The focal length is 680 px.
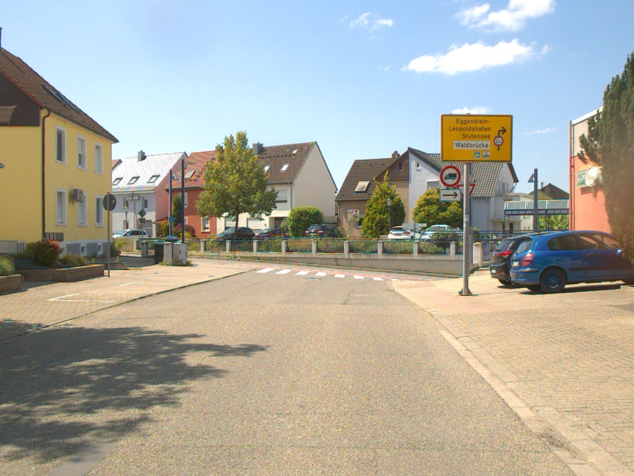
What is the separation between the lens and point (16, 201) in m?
32.5

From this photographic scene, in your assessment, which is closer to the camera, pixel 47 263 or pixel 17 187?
pixel 47 263

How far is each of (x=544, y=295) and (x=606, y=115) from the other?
4.19 meters

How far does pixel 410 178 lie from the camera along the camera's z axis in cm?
6736

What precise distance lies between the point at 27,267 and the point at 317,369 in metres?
17.1

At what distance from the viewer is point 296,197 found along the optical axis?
7616 cm

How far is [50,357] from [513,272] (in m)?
11.7

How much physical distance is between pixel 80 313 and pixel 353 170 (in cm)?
6122

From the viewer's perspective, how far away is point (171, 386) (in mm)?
6760

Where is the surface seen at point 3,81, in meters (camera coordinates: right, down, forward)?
(-14.84, -7.03, 32.52)

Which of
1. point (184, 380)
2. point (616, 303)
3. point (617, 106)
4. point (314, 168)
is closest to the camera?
point (184, 380)

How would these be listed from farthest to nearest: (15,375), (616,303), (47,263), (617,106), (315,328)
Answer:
1. (47,263)
2. (617,106)
3. (616,303)
4. (315,328)
5. (15,375)

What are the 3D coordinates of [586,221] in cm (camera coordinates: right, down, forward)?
(1000, -58, 2481)

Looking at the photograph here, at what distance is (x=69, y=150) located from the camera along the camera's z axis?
36.4 metres

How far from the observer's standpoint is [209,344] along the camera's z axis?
9.48 metres

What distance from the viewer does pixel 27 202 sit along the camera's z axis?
3254 cm

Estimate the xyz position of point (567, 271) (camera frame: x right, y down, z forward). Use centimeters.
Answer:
(610, 77, 1629)

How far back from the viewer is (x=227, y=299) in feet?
57.6

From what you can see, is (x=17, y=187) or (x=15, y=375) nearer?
(x=15, y=375)

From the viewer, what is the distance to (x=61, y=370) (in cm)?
789

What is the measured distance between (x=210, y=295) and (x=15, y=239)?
17234 mm

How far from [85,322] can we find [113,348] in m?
3.70
